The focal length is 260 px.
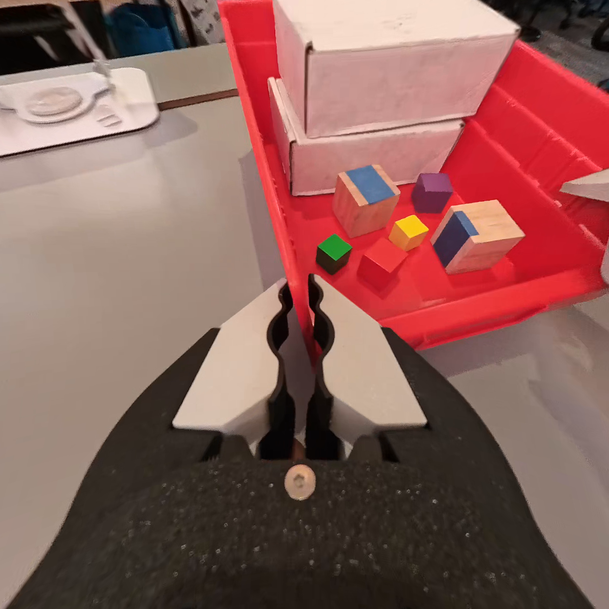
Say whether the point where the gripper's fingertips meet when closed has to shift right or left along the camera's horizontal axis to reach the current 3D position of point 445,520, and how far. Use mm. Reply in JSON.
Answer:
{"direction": "right", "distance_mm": 25}

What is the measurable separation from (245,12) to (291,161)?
127 millimetres

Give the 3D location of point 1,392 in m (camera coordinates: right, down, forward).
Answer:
(-0.202, 0.059, 0.170)

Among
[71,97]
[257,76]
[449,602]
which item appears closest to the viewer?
[449,602]

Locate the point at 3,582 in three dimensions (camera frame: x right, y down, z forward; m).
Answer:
(-0.151, 0.140, 0.128)

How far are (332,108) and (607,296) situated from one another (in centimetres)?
27.0

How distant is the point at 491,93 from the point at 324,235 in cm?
18.0

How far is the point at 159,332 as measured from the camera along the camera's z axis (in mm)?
192

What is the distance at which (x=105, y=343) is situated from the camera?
0.614ft

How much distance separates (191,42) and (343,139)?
2.45 metres

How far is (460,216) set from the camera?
19.0 cm

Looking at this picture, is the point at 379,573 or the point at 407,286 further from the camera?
the point at 407,286

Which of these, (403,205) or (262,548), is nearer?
(262,548)

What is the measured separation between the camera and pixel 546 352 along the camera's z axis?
18.9 centimetres

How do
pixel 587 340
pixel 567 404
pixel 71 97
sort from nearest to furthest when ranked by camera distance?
pixel 567 404, pixel 587 340, pixel 71 97

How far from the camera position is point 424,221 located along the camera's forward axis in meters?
0.24

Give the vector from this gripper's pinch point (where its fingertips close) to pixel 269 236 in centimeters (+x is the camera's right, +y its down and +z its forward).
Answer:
(-3.3, -4.9, 8.5)

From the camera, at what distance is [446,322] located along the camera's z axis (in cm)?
13.5

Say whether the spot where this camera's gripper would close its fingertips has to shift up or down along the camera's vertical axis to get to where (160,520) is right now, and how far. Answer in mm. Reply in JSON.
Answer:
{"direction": "down", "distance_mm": 52}

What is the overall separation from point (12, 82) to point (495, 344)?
671 mm

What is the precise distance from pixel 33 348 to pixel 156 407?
196 millimetres

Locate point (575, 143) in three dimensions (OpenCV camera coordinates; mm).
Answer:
(179, -106, 169)

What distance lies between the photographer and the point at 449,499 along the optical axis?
0.05 m

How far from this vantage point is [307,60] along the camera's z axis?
0.549 ft

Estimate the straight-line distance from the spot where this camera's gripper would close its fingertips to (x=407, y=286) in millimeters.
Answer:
99

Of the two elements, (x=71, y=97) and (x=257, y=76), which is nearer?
(x=257, y=76)

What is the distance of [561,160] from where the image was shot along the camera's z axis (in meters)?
0.18
